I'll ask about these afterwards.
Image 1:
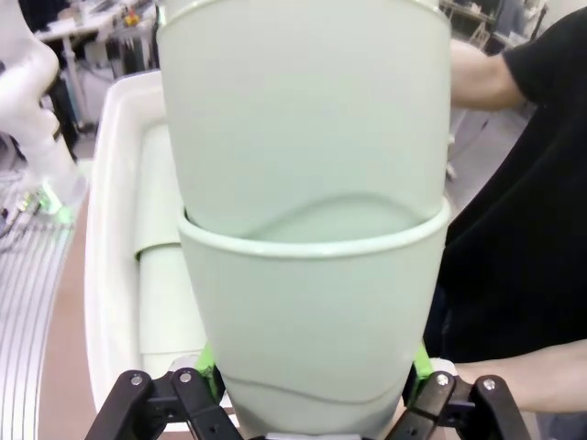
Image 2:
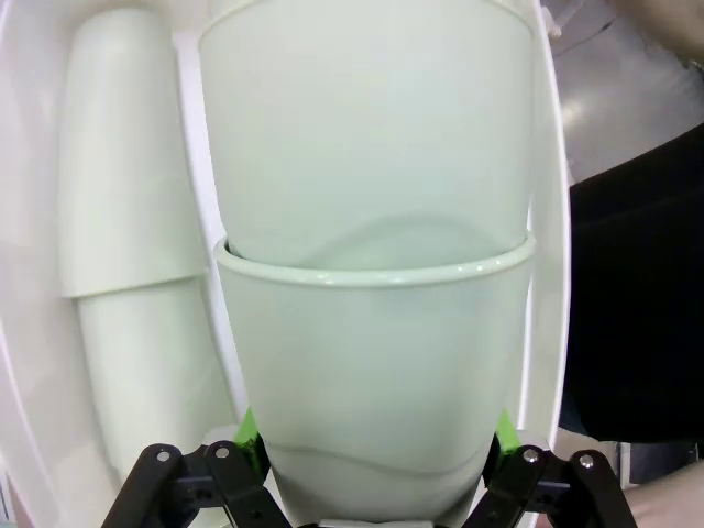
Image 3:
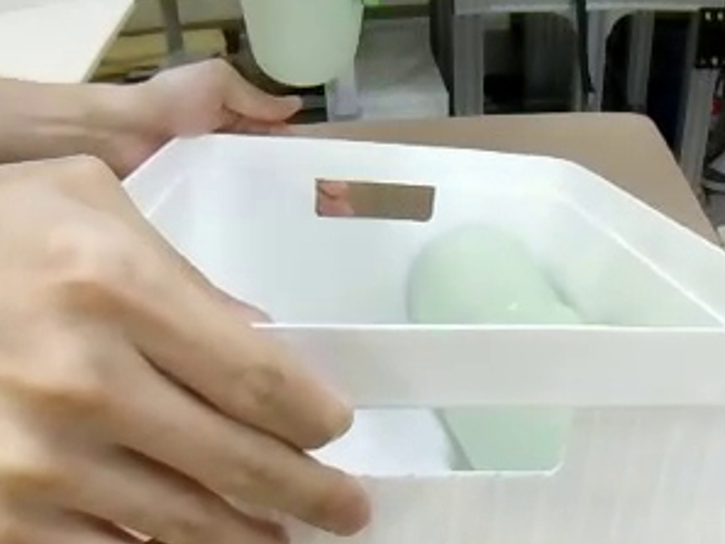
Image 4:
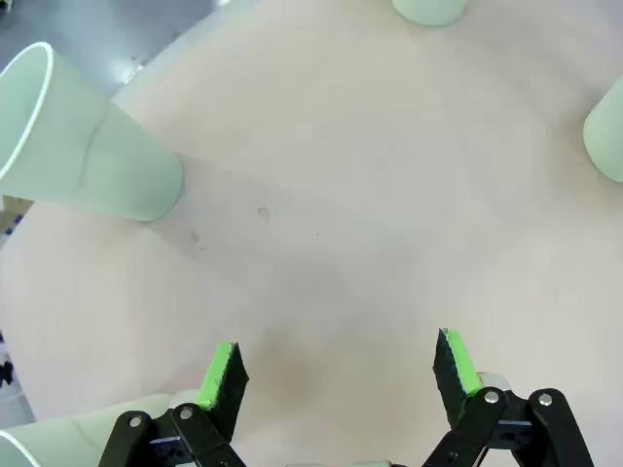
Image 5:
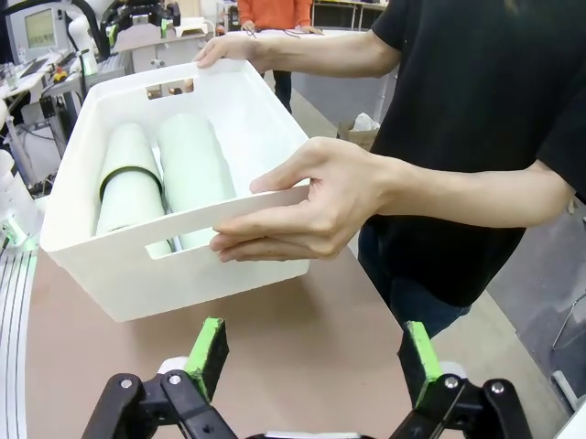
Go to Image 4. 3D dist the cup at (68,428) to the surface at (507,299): 29.1 cm.
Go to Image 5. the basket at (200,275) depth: 30.7 cm.
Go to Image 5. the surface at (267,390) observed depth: 41.0 cm.
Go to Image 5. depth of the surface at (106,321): 45.6 cm.
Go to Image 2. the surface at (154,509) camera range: 7.5 cm.
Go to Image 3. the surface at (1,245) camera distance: 17.5 cm.
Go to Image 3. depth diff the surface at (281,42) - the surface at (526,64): -213.2 cm.
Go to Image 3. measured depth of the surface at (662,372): 22.9 cm.
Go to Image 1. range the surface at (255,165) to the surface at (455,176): 265.3 cm.
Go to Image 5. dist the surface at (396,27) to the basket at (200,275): 51.5 cm.
